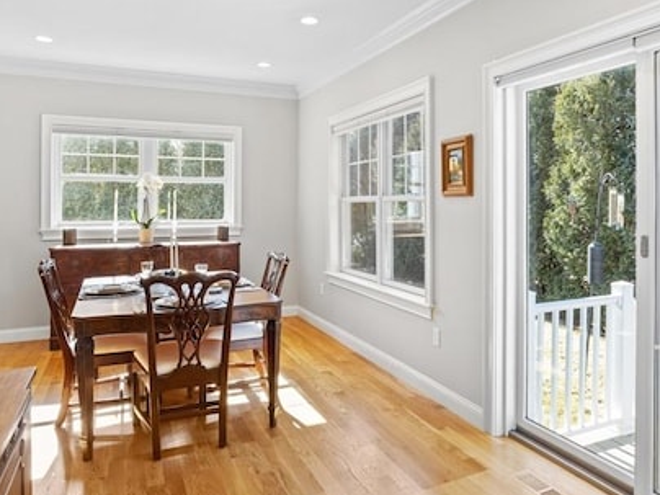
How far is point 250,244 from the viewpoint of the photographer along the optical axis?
6.09 meters

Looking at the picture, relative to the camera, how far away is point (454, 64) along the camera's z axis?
3.26m

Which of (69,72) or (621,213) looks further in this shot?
(69,72)

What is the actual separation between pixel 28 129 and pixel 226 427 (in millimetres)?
3700

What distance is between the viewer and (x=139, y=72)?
5483 mm

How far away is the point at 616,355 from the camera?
9.60 feet

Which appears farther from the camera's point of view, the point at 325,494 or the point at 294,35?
the point at 294,35

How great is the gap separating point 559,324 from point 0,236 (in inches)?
190

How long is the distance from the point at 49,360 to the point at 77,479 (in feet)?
7.59

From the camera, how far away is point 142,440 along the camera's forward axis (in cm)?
315

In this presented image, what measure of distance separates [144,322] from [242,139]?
339 centimetres

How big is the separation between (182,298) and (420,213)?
180 centimetres

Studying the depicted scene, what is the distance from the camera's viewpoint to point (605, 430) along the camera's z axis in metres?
2.91

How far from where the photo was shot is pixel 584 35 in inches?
90.6

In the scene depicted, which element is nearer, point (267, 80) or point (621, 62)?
point (621, 62)

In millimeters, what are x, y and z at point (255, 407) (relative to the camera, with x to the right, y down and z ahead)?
(-455, 999, 3601)

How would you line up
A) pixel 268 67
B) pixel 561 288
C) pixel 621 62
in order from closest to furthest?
pixel 621 62
pixel 561 288
pixel 268 67

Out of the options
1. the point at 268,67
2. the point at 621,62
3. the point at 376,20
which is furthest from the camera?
the point at 268,67

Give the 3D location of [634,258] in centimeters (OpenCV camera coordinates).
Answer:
(139, 5, 242)

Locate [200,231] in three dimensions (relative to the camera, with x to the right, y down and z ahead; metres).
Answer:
(-1.33, -0.18, 5.87)

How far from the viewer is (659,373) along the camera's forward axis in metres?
2.16

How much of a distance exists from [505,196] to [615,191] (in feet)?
1.99

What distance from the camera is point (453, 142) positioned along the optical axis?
3255 millimetres
